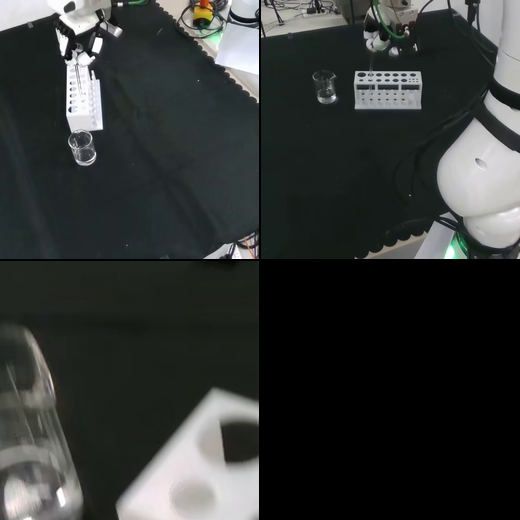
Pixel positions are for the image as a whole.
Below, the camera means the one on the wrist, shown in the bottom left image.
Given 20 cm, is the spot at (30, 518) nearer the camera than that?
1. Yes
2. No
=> 2
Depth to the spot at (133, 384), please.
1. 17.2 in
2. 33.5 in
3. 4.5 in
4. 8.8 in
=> 1
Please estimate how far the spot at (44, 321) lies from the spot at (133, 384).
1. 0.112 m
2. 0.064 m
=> 1
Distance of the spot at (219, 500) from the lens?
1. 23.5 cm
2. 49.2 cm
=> 1
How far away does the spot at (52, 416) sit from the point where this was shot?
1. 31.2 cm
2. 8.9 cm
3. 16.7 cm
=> 1
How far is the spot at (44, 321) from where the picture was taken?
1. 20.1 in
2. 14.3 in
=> 1
